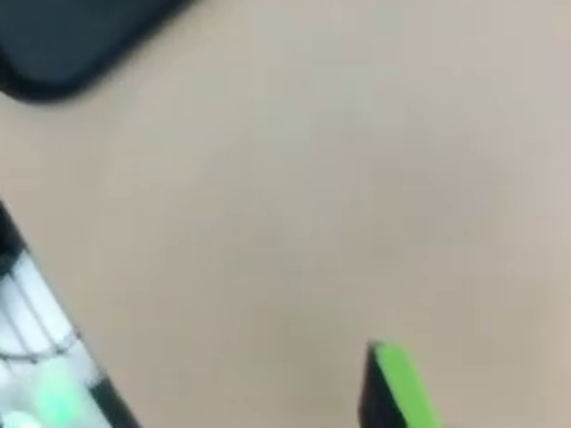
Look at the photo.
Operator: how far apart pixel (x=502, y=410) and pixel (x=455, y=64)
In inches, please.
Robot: 7.7 in
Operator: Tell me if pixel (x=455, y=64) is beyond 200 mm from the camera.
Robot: yes
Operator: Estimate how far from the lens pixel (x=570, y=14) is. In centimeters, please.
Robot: 34.1 cm
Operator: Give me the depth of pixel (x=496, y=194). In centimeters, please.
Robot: 36.2 cm
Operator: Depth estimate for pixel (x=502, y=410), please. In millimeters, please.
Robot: 374 mm
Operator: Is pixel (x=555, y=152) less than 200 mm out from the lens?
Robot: no
